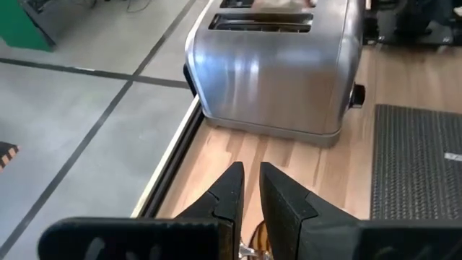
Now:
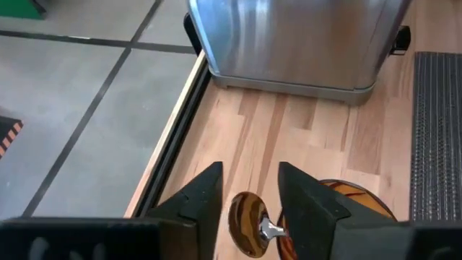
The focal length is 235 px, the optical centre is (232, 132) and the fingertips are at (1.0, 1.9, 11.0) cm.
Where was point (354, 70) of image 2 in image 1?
[322, 118]
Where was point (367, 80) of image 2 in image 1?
[333, 127]
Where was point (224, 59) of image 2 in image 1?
[217, 105]
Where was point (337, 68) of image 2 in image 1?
[307, 117]
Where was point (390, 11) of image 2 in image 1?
[341, 76]
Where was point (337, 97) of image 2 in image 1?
[310, 140]
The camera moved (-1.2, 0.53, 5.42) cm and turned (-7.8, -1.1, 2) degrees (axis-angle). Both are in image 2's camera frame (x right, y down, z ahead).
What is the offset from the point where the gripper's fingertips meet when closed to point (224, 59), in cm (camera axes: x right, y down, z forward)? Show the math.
Match in image 1: (217, 105)
Lens distortion: small, but the parallax is too slight for a reliable depth
Depth by eye ≈ 33.9 cm
Right of the camera = (x - centre x) · depth / focal length = (224 - 232) · 33.9 / 235 = -1.2 cm
Down from the camera = (y - centre y) · depth / focal length = (59 - 132) · 33.9 / 235 = -10.5 cm
From the fingertips = (right, down, depth) - fingertips = (-1.2, -10.5, 33.9) - (1.0, 1.9, 11.0) = (-2.2, -12.4, 22.9) cm
Would the fingertips close on that exact spot? no
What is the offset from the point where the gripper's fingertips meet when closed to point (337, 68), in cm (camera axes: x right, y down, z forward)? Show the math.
Match in image 1: (307, 117)
Lens distortion: small
Without the rotation = (307, 117) rotated by (7.8, 1.1, -2) degrees = (312, 81)
Disparity in x = 312 - 337 = -25 px
Pixels from centre = 312 - 232 = 80 px
Depth = (focal length · move right - pixels from centre · move ahead) / disparity = (235 · (-1.2) - 80 · 5.42) / (-25) = (-282 - 433.6) / (-25) = -715.6 / (-25) = 28.6 cm
Right of the camera ≈ 12.9 cm
Down from the camera ≈ -7.9 cm
From the fingertips = (right, down, depth) - fingertips = (12.9, -7.9, 28.6) - (1.0, 1.9, 11.0) = (11.9, -9.8, 17.6) cm
Would the fingertips close on that exact spot? no
